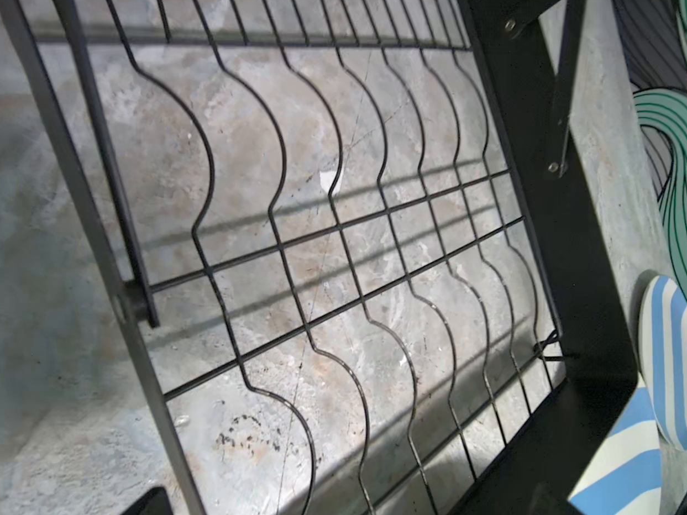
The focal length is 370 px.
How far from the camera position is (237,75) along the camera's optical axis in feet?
0.624

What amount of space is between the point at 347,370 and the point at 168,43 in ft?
0.551

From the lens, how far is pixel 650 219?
502 mm

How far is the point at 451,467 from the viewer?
222 mm

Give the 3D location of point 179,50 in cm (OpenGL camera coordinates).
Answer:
(-7.4, 8.7, -17.8)

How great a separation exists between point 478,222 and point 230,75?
0.607ft

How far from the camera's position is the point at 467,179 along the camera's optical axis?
0.273m

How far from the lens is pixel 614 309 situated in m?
0.253

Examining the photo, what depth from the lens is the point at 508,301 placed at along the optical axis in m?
0.280

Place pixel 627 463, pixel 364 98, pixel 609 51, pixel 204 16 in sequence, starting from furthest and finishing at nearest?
pixel 609 51 → pixel 627 463 → pixel 364 98 → pixel 204 16

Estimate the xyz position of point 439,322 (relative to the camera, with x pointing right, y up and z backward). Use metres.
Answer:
(0.062, -0.040, -0.236)

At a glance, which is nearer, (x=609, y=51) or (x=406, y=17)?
(x=406, y=17)

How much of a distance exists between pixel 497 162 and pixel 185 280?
0.246m

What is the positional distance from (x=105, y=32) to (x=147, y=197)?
6.7cm

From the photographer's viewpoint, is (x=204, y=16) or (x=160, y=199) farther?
(x=204, y=16)

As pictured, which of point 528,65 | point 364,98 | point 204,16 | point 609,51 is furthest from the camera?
point 609,51

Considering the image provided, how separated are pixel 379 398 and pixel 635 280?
0.412 m

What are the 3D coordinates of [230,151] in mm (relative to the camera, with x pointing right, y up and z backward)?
(-53, 46, -181)

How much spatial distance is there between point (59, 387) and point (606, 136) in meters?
0.567

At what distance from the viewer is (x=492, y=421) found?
249mm

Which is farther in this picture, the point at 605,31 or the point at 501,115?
the point at 605,31

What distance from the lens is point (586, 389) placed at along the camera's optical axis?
265mm

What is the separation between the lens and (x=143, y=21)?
173mm
